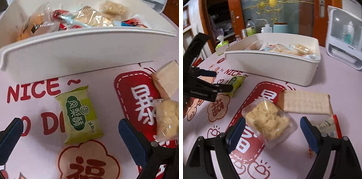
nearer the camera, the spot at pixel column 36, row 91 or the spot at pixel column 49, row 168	the spot at pixel column 49, row 168
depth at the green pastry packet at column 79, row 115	136 mm
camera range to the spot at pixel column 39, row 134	134 mm
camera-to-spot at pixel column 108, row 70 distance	193 mm
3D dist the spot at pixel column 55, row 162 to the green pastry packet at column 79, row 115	71 mm
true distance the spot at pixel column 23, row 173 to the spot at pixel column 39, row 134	65 mm
